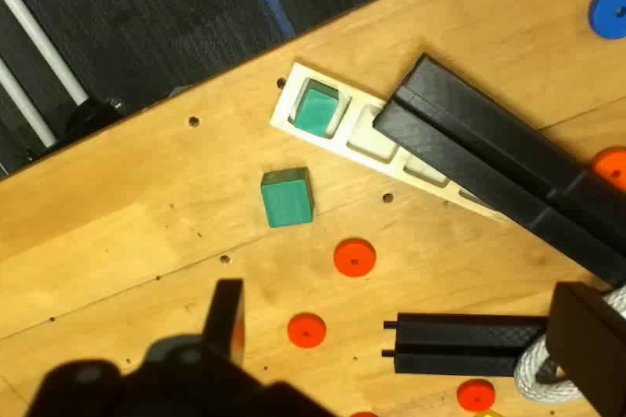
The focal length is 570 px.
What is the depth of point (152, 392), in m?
0.111
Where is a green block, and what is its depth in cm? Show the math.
Pixel: (287, 197)
Endpoints: (282, 170), (292, 224)
Size in the image = √((292 - 282)² + (224 - 170)²) = 55 px
Real size ≈ 4.6 cm
Depth = focal length × real size / size in the image = 570 × 4.6 / 55 = 47.7 cm
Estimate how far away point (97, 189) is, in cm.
51.7
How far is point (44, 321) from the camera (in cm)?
59.5
